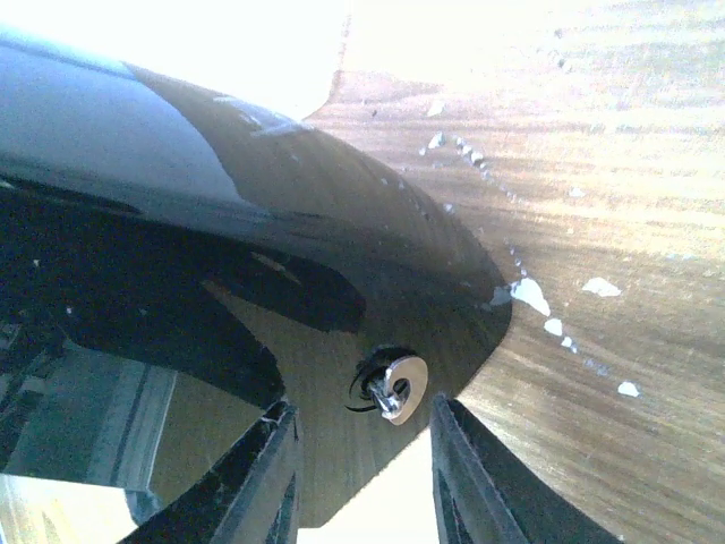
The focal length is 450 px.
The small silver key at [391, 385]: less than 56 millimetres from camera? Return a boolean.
False

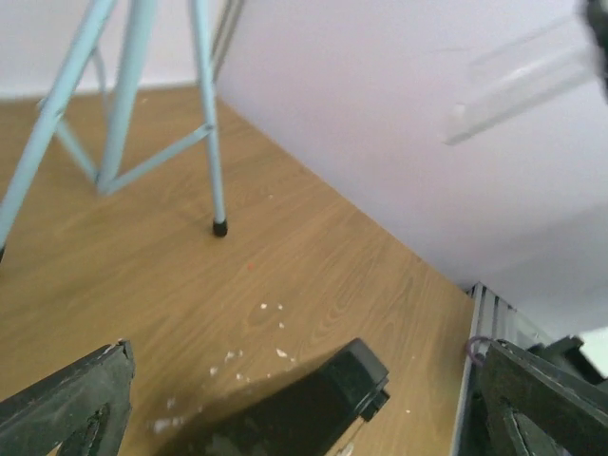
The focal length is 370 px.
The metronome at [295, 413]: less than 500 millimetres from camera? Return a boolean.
True

